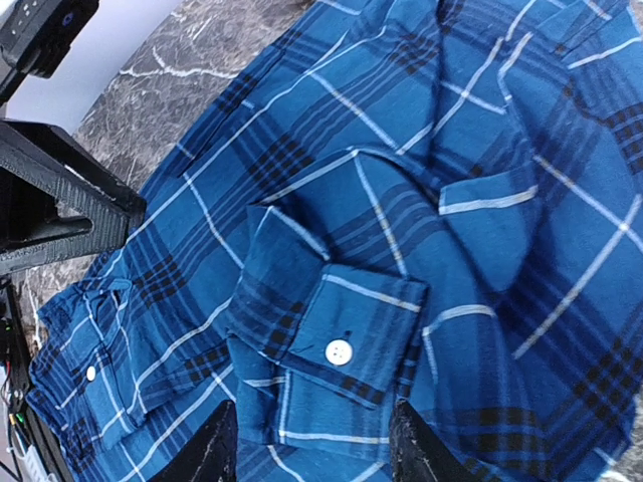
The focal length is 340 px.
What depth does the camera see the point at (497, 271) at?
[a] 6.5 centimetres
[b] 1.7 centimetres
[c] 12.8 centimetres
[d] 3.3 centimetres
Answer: [c] 12.8 centimetres
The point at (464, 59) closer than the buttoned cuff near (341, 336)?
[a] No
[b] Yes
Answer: [a] No
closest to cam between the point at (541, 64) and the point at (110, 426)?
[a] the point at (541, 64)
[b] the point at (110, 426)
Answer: [a] the point at (541, 64)
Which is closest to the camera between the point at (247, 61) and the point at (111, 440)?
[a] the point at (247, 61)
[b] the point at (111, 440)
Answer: [b] the point at (111, 440)
